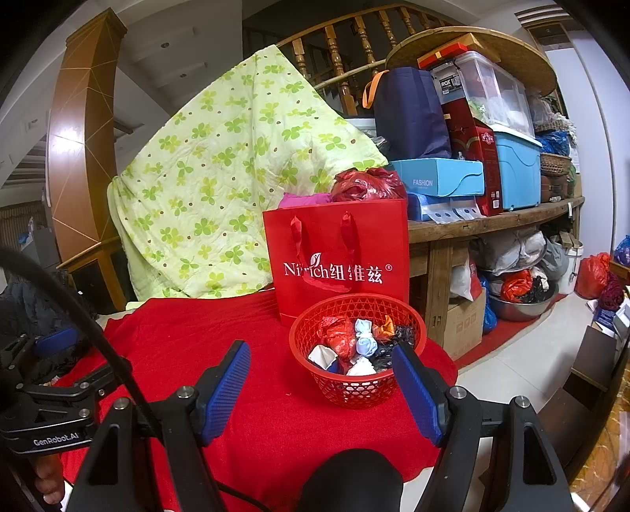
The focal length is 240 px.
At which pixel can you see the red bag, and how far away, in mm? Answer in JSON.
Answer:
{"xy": [339, 256], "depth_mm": 512}

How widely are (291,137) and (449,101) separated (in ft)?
1.973

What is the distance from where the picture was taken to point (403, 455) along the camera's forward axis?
0.296 m

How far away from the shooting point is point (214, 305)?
909 millimetres

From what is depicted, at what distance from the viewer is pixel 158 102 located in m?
2.145

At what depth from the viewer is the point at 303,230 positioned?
524mm

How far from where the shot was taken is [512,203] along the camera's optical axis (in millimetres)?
673

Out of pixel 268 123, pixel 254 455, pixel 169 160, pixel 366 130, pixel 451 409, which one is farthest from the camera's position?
pixel 366 130

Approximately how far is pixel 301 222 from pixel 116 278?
1.120 meters

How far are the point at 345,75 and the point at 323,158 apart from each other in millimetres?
913

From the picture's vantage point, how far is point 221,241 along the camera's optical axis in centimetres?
114.3

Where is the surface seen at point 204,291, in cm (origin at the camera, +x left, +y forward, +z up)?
(53.5, 103.4, -6.6)

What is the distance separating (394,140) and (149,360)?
1073 millimetres

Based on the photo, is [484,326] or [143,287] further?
[143,287]

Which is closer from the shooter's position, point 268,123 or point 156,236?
point 268,123

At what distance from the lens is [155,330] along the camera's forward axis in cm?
74.9

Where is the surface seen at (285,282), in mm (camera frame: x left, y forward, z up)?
(88, 620, -14)

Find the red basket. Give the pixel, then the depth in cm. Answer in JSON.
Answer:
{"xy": [357, 388], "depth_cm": 33.3}

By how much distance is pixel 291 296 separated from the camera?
62.4cm
